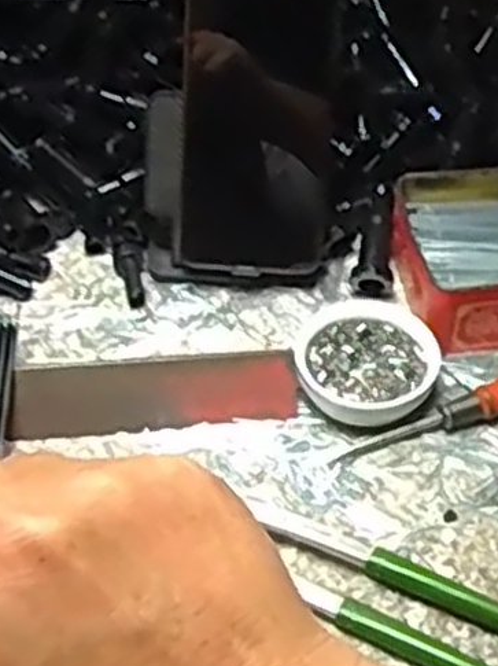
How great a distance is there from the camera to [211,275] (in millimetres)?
608

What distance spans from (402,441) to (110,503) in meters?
0.350

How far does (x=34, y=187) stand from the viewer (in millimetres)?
653

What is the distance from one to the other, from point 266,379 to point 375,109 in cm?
21.0

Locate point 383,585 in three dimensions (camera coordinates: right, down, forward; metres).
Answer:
(0.061, 0.115, 0.466)

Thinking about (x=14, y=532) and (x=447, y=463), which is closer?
(x=14, y=532)

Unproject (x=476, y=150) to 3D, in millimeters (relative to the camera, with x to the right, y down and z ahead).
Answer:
(144, -116, 651)

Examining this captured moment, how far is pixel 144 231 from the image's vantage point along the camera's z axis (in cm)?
61.7

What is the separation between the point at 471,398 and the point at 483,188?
0.153 metres

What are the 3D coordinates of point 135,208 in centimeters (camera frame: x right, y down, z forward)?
(-6.5, -7.3, 62.1)

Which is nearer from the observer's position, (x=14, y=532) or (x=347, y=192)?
(x=14, y=532)

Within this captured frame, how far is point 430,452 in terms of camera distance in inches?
20.52

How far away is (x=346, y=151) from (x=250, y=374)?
0.160m

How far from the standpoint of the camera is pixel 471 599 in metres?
0.454

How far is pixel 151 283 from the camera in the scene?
61.1 cm

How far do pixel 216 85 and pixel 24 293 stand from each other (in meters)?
0.393

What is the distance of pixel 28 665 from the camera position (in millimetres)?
177

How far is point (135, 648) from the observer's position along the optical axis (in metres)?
0.183

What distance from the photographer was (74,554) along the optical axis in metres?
0.183

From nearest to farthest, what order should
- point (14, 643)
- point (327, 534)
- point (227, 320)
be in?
point (14, 643) → point (327, 534) → point (227, 320)

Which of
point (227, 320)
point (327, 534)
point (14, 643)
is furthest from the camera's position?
point (227, 320)

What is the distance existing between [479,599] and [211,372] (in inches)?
6.95

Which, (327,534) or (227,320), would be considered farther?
(227,320)
